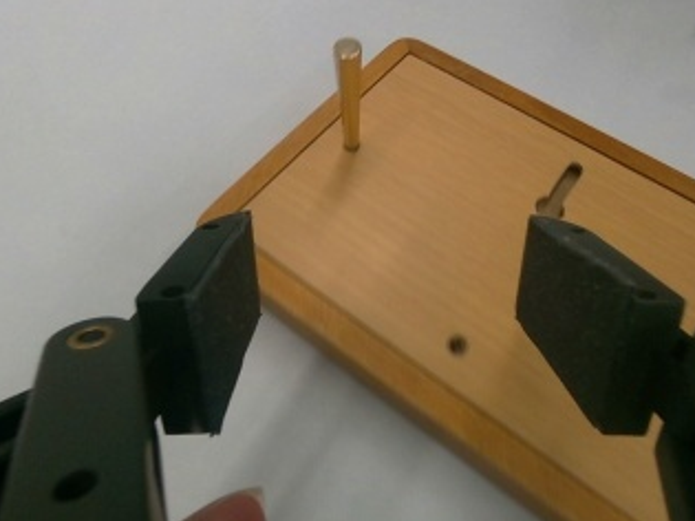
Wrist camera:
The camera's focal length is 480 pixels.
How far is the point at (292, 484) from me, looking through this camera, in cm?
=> ~13.5 centimetres
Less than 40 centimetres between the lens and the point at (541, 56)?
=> Yes
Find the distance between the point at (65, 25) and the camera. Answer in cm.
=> ~22.3 centimetres
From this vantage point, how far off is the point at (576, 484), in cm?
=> ~11.5 centimetres
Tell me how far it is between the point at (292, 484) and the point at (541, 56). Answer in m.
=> ~0.208 metres
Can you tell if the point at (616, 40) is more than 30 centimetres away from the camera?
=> No
